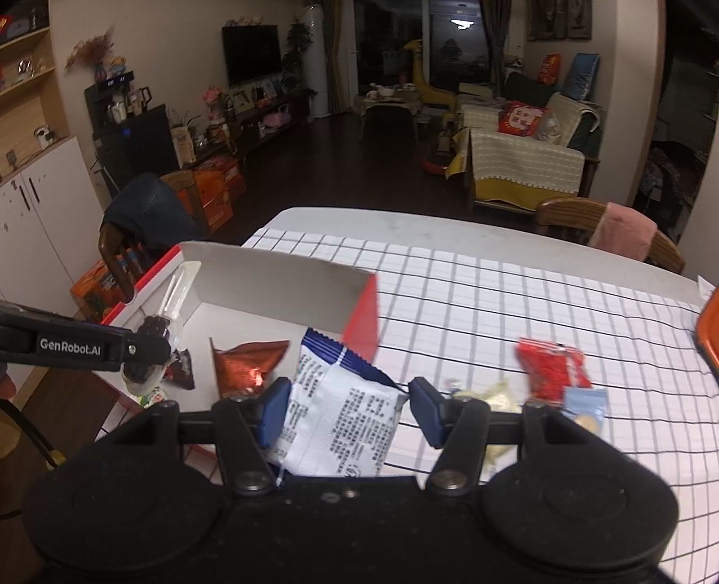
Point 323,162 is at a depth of 2.812 m.
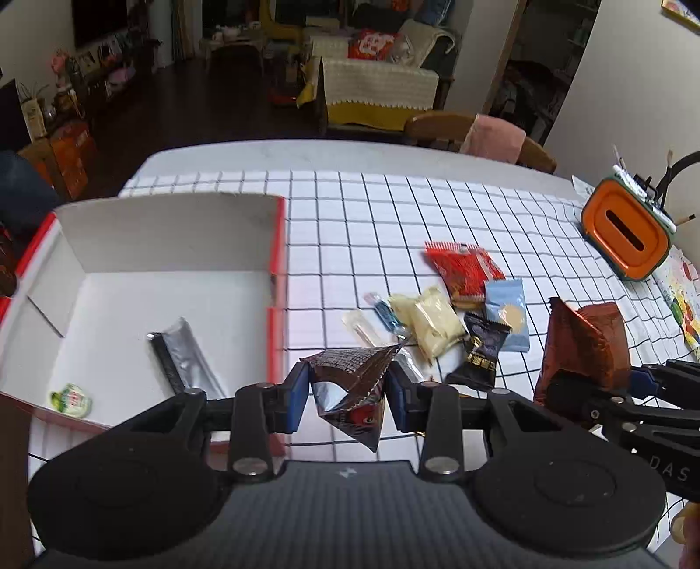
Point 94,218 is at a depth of 0.270 m.
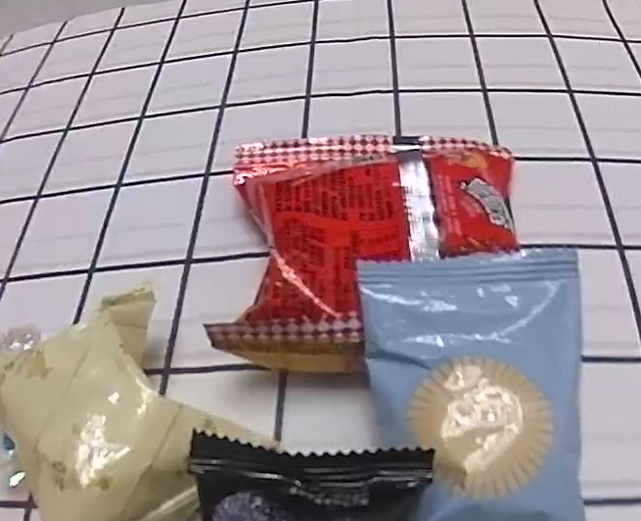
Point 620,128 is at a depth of 0.286 m.
